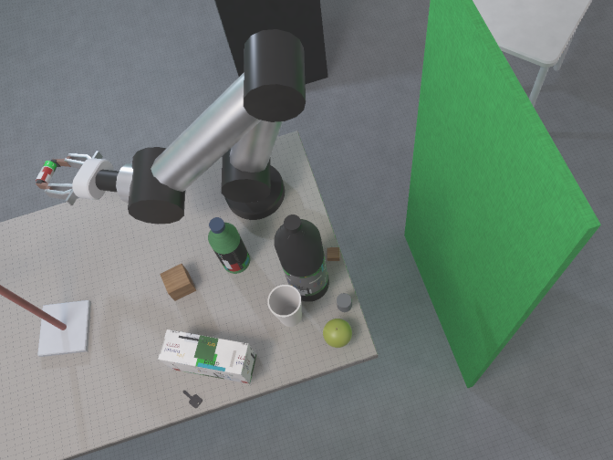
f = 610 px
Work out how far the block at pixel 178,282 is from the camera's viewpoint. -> 1.32 metres
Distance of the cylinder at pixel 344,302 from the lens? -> 1.29 metres
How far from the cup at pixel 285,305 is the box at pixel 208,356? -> 0.20 metres
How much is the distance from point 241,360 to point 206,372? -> 0.10 metres
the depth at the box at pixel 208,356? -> 1.20 metres
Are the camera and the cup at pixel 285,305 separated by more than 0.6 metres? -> yep
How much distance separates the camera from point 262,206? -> 1.40 metres
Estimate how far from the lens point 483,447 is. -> 2.01 metres
